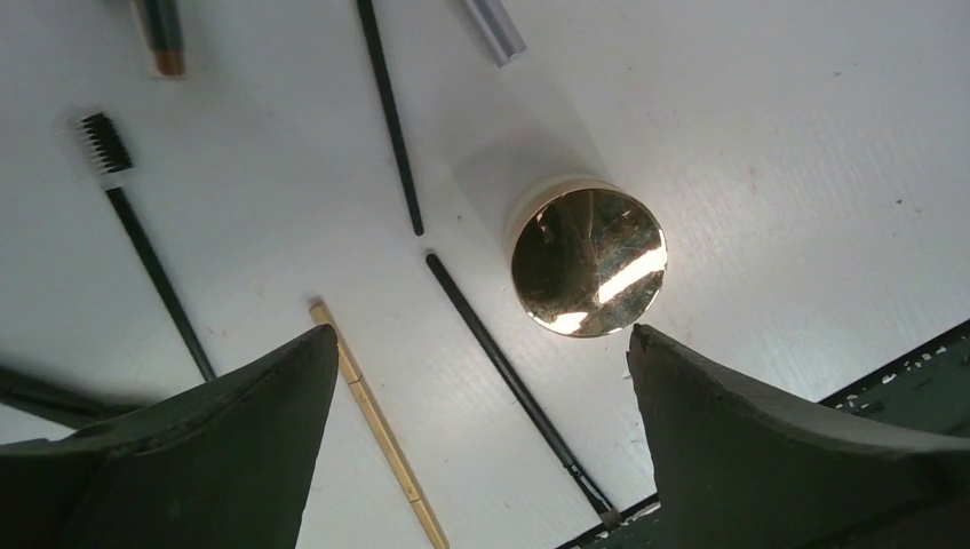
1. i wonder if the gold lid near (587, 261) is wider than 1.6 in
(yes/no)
yes
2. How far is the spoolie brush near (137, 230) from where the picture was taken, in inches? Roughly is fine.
It's 8 in away.
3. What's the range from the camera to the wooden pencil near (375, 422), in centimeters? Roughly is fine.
I'd estimate 24 cm.
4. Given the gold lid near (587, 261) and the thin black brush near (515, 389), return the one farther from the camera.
The thin black brush lies farther out.
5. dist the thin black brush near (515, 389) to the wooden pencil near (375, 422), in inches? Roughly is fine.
Roughly 3 in.
